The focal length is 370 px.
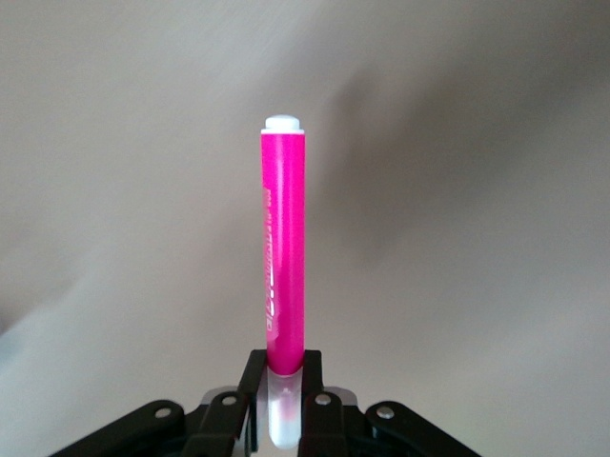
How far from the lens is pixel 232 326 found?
0.310 metres

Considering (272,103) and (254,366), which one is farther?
(272,103)

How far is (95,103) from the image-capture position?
22.4 cm

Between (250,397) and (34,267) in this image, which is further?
(34,267)

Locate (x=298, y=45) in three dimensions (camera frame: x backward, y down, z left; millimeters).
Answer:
(-204, -104, 5)

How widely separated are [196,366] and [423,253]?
0.224m

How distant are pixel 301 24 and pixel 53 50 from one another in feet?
0.469

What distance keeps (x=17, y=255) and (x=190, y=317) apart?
13.8 centimetres

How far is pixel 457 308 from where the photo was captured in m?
0.293

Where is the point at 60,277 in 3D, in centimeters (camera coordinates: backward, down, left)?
(-29.1, 3.6, 19.6)

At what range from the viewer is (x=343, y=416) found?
113mm

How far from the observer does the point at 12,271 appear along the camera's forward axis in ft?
0.949

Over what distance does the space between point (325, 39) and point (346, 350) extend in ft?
0.789

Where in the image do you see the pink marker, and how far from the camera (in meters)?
[284,257], 0.130 meters

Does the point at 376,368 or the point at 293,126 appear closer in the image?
the point at 293,126

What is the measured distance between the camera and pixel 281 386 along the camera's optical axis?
0.145m

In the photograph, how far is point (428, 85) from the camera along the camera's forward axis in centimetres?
21.2

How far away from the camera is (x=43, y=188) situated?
0.831ft
